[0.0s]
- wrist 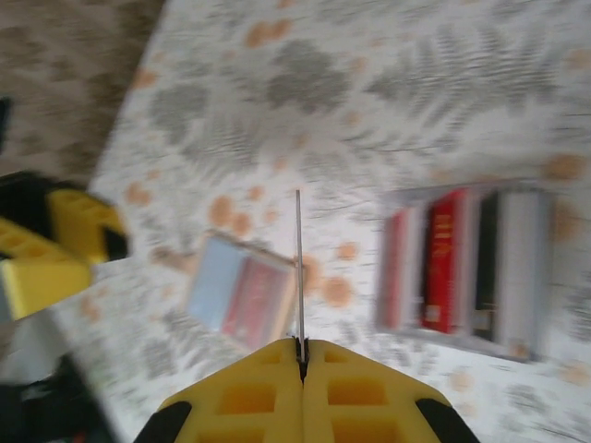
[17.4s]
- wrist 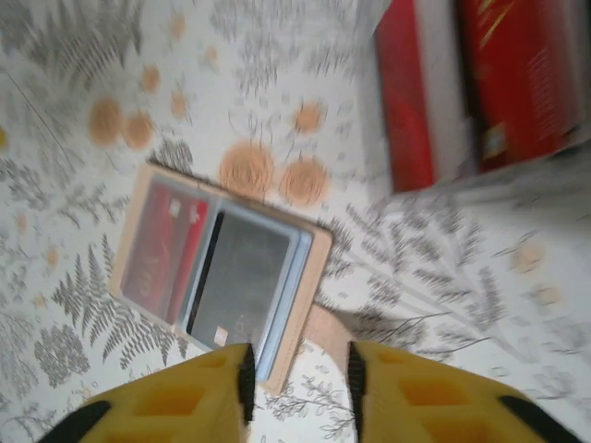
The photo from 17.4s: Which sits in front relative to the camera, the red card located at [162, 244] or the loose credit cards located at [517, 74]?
the loose credit cards
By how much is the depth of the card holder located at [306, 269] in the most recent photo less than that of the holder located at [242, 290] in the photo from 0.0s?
175 mm
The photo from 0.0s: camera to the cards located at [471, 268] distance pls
approx. 210 mm
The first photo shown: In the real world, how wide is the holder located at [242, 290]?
approx. 98 mm
